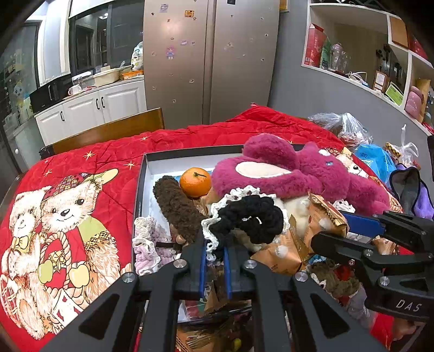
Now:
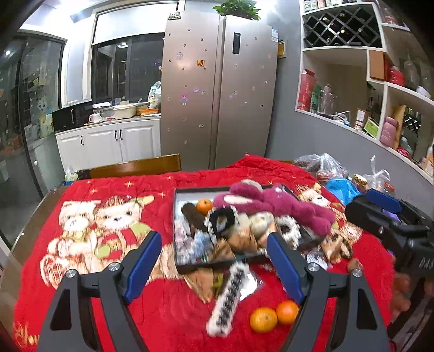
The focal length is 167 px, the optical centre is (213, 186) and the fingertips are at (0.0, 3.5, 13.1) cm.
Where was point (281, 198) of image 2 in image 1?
[334, 166]
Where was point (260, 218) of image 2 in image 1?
[304, 207]
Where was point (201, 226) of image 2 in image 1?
[189, 228]
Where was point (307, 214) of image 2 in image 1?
[369, 198]
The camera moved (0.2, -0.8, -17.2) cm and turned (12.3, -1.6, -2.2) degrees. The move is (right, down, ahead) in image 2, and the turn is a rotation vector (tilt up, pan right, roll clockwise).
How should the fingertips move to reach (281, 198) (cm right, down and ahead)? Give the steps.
Same point in image 1: (334, 166)
Lens distortion: too large to triangulate
Depth ≈ 32.2 cm
Right of the camera ≈ 14.0 cm
Down from the camera ≈ 2.3 cm
Offset = (right, down, depth) − fingertips = (14.0, 2.3, 32.2) − (0.0, 3.5, 13.1) = (14.0, -1.2, 19.1) cm
Between the fingers? no
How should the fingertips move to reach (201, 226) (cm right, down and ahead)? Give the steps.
Same point in image 1: (189, 228)
Lens distortion: small
Corrected for the turn = (189, 228) rotated by (-12.3, 1.6, 2.2) degrees = (190, 268)
Parallax in y = 268 − 226 = 42 px
Pixels from centre = 268 − 186 = 82 px
Depth = (focal length × move down − pixels from centre × move ahead) ÷ parallax = (167 × (-0.8) − 82 × (-17.2)) ÷ 42 = (-133.6 − (-1410.4)) ÷ 42 = 1276.8 ÷ 42 = 30.4 cm
Right of the camera ≈ -2.1 cm
Down from the camera ≈ 7.5 cm
Offset = (right, down, depth) − fingertips = (-2.1, 7.5, 30.4) − (0.0, 3.5, 13.1) = (-2.1, 4.0, 17.3) cm
Between the fingers? no
